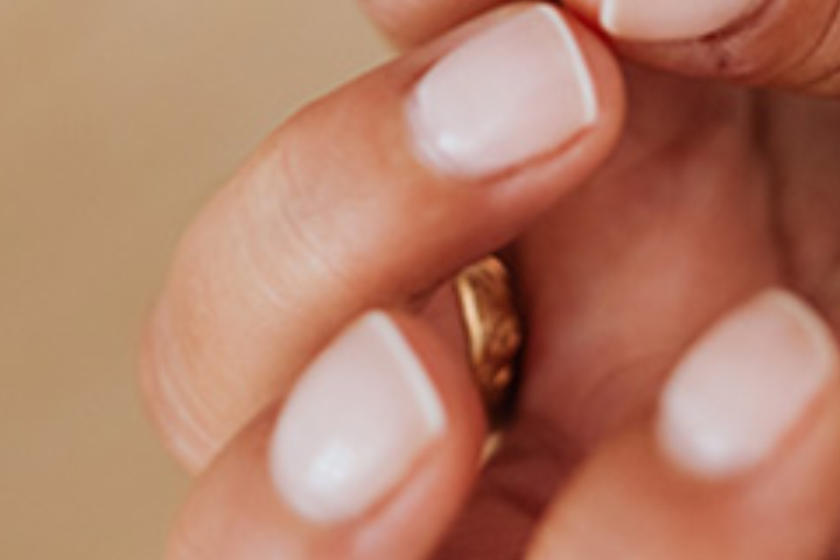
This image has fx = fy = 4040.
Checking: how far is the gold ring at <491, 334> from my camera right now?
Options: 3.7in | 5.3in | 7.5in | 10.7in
10.7in

